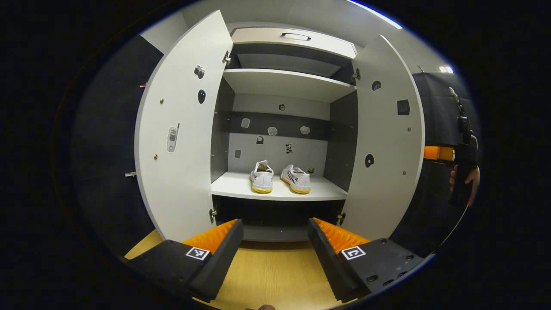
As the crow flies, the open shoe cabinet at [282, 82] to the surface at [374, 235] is 25.9 inches.
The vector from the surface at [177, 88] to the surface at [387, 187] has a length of 19.8 inches.
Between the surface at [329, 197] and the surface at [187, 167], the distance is 16.4 inches.
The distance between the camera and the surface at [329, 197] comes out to 15.7 inches.
